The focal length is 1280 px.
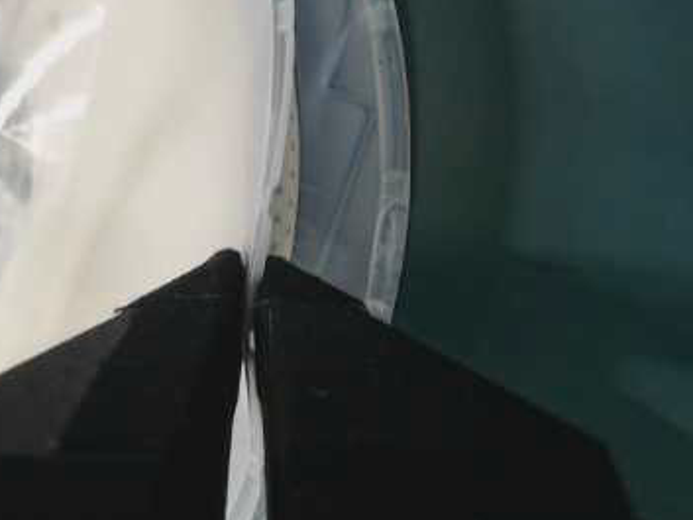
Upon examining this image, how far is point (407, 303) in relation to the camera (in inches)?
6.73

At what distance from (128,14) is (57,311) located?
1.82 inches

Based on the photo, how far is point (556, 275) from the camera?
15.8cm

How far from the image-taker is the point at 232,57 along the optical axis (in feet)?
0.582

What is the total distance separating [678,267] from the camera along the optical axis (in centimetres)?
15.0

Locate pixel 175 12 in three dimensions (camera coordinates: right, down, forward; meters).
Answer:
(-0.024, -0.035, 0.180)

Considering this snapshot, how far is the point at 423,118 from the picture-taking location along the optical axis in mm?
164

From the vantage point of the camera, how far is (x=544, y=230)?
158 millimetres

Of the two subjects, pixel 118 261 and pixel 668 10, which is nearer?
pixel 668 10

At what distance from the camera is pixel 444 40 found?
16.1 centimetres

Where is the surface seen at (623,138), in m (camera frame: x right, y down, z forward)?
(0.032, -0.014, 0.151)

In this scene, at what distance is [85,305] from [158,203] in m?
0.021

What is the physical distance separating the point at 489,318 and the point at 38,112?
0.251 feet

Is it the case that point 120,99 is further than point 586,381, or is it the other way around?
point 120,99

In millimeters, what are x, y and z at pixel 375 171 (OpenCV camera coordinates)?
(4, -12, 172)

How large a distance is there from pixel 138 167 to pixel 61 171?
1.4 centimetres

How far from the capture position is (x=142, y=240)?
0.611 feet

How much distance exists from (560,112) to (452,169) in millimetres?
16

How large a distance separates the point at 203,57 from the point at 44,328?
1.95 inches

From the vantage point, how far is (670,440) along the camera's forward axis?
0.154 m
